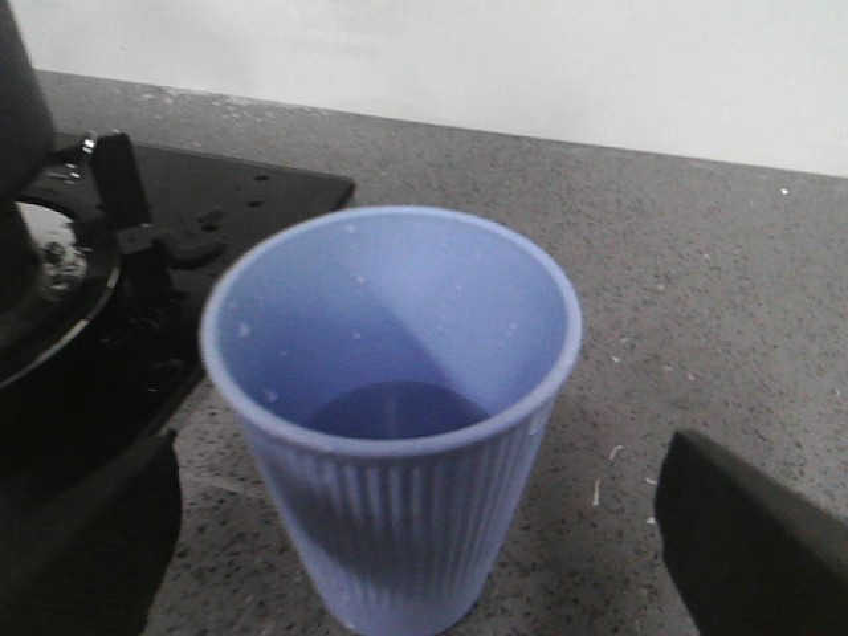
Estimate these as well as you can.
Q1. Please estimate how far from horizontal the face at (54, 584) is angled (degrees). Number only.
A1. 86

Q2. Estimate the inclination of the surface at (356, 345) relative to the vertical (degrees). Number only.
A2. 10

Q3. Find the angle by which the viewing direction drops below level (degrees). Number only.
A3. 41

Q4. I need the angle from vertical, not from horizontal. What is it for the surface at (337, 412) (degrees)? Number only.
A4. 26

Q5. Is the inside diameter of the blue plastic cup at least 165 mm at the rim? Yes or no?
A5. No

